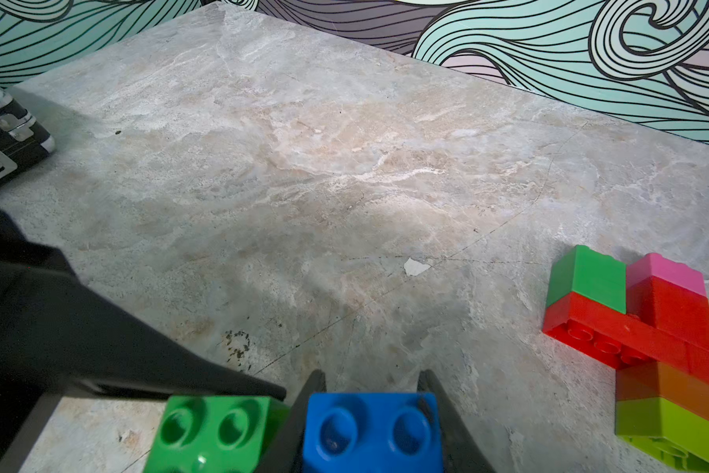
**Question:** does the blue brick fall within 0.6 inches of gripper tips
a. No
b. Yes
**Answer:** a. No

